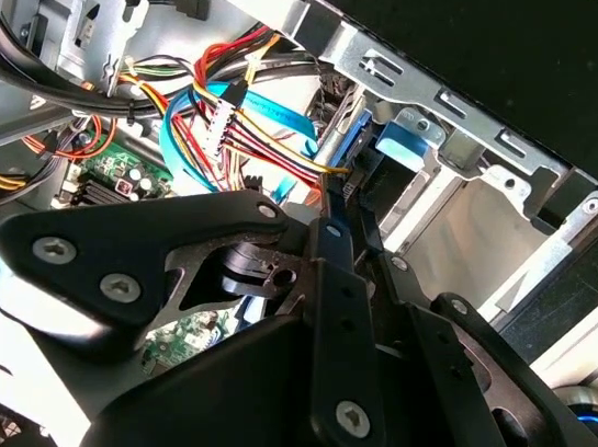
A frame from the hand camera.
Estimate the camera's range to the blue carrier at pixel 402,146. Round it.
14 centimetres
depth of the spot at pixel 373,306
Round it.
12 centimetres
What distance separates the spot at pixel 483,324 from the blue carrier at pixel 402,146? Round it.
6 centimetres
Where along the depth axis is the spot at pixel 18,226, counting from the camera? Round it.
7 centimetres
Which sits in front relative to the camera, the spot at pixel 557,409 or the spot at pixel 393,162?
The spot at pixel 557,409
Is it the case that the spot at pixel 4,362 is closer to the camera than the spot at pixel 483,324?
Yes
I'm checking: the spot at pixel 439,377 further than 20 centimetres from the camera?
No
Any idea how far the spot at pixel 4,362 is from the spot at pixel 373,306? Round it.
8 centimetres
